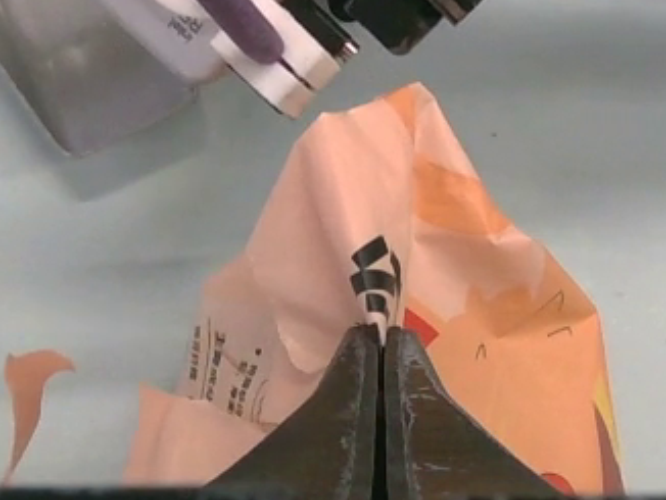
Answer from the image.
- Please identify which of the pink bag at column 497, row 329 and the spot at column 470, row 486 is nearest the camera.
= spot at column 470, row 486
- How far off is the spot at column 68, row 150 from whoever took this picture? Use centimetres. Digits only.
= 29.0
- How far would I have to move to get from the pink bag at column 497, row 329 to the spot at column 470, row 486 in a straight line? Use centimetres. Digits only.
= 13.0
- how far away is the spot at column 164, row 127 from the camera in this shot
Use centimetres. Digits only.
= 32.1
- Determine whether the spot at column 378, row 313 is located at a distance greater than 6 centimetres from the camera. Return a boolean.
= True
